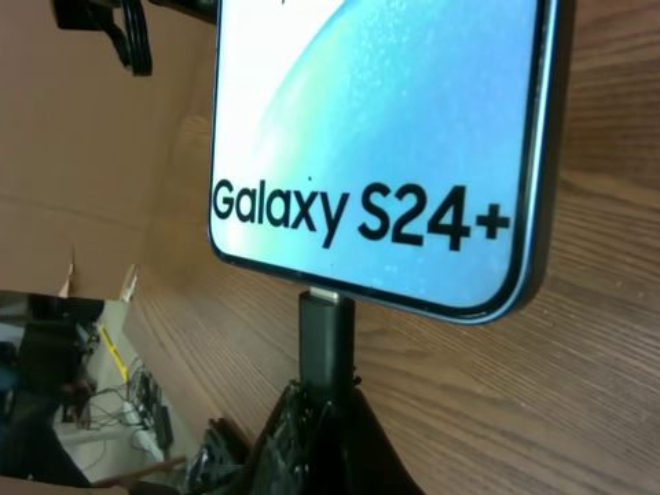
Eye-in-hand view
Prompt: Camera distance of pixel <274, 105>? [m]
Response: 0.088m

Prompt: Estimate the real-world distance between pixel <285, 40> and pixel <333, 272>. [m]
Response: 0.046m

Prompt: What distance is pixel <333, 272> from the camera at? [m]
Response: 0.077m

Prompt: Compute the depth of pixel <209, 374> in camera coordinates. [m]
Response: 0.600m

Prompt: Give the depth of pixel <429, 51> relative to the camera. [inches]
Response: 2.6in

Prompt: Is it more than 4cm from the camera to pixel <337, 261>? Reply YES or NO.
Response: YES

